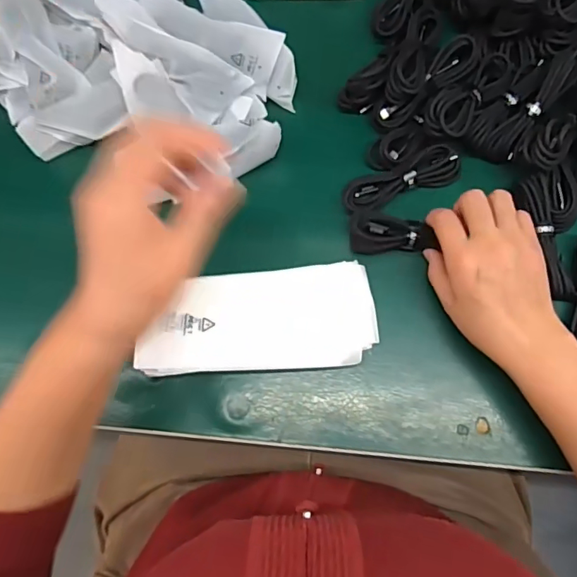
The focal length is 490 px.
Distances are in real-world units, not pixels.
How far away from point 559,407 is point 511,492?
20.1cm

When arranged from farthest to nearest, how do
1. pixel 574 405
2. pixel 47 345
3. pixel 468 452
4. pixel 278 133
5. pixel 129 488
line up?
pixel 129 488 → pixel 278 133 → pixel 468 452 → pixel 574 405 → pixel 47 345

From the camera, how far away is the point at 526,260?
0.346 m

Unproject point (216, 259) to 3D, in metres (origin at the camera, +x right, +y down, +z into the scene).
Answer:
(-0.069, -0.030, 0.486)

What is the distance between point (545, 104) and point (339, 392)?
11.98 inches

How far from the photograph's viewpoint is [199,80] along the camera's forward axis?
44.2 centimetres

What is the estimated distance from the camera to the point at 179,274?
0.284 metres

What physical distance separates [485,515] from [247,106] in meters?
0.432

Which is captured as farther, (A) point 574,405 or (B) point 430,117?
(B) point 430,117

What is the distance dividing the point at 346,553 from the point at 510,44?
457mm

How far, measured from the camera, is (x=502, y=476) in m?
0.493

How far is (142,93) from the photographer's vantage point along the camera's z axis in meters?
0.431

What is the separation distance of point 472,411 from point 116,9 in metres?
0.470

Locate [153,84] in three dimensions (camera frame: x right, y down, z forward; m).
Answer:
(-0.119, -0.182, 0.436)

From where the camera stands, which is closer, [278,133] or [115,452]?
[278,133]

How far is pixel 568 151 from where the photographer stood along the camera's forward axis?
1.334 feet

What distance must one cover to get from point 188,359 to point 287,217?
182 mm

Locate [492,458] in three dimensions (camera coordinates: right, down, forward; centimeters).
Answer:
(16.0, 13.2, 37.7)

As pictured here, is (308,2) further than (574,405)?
Yes

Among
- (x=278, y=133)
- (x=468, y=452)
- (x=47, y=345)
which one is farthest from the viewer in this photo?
(x=278, y=133)

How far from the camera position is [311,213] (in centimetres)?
50.5

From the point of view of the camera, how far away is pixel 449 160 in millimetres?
421

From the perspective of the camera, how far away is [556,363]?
333mm
